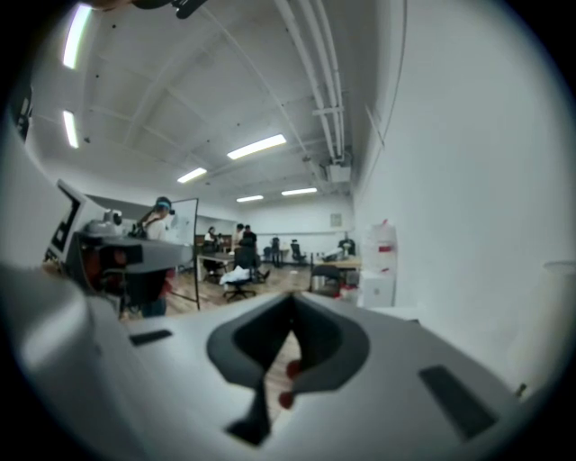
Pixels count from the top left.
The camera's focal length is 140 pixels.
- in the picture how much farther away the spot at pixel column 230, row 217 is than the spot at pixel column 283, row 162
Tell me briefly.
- Close to 2.72 m.
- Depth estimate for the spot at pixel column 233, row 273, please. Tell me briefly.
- The depth is 2.49 m.
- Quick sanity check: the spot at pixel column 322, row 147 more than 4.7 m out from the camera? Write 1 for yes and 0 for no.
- 0
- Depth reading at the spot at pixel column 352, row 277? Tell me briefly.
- Roughly 3.35 m from the viewpoint.
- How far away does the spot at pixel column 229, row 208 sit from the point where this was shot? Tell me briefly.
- It's 6.47 m away.
